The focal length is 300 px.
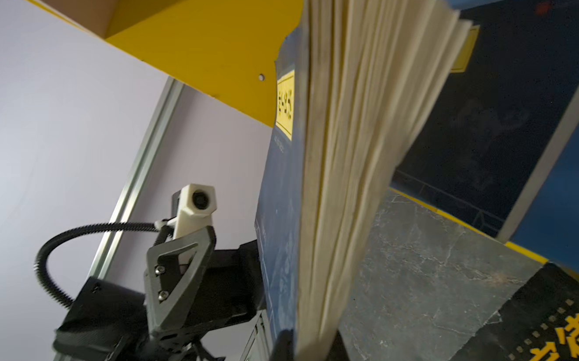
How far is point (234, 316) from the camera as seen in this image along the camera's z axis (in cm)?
29.2

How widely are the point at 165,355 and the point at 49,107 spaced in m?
0.493

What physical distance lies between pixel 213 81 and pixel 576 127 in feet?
0.834

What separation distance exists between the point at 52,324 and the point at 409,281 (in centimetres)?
72.4

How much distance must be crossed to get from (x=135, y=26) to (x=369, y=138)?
24.9cm

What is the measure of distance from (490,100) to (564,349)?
173 millimetres

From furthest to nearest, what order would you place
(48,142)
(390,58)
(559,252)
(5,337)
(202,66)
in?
1. (5,337)
2. (48,142)
3. (202,66)
4. (559,252)
5. (390,58)

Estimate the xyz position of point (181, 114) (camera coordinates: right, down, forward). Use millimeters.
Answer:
(-217, -126, 613)

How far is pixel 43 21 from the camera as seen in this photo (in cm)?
52.9

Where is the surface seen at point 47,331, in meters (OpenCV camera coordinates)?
(-0.505, 0.297, 0.651)

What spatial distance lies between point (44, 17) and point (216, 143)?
1.123 ft

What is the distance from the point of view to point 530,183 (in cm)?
14.3

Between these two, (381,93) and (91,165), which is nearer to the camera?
(381,93)

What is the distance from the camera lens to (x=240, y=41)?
0.268m

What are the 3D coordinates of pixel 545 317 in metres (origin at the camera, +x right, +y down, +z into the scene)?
(0.193, 0.097, 0.212)

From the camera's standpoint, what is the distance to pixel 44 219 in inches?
23.67

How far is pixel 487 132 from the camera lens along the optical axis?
170 mm

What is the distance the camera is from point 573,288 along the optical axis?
205mm

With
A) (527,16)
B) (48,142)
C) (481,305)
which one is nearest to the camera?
(527,16)

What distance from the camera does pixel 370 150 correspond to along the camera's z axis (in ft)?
0.246

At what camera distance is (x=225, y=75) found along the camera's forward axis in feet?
0.887

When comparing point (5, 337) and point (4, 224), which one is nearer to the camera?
point (4, 224)

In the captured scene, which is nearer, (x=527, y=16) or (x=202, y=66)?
(x=527, y=16)
